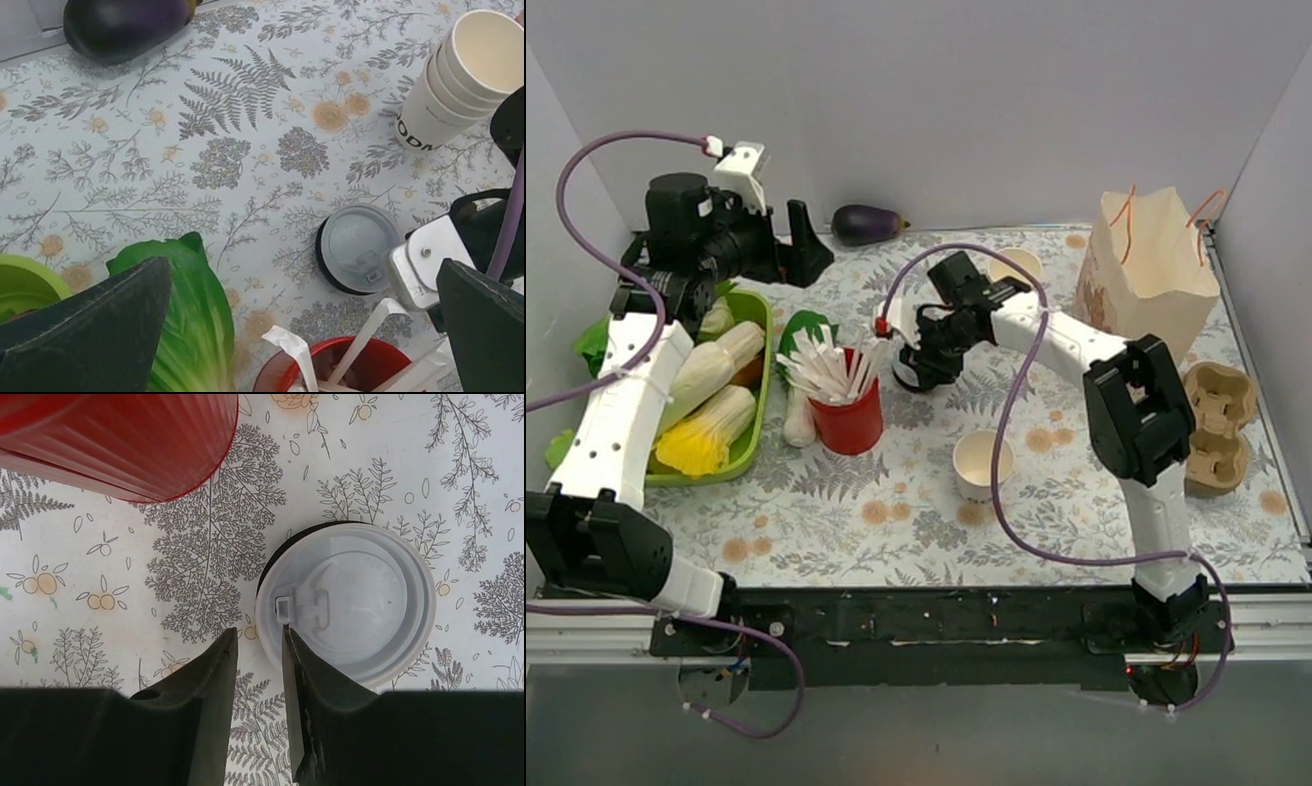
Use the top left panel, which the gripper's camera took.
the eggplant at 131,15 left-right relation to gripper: left
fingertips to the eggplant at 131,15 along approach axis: 0.356 m
